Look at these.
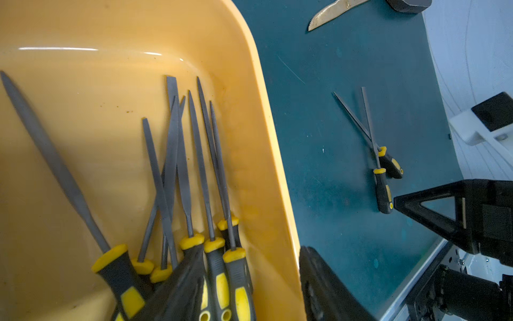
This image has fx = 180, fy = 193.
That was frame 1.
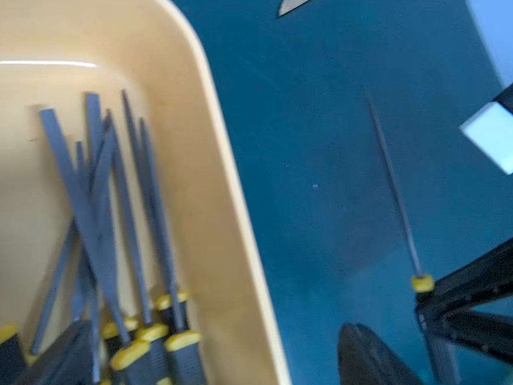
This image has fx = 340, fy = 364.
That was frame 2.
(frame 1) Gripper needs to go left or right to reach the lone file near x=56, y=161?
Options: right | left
left

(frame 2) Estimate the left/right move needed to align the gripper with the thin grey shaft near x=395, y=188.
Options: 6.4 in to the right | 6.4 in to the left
6.4 in to the right

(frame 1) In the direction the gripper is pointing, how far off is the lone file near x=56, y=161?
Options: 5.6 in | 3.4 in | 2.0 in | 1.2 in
1.2 in

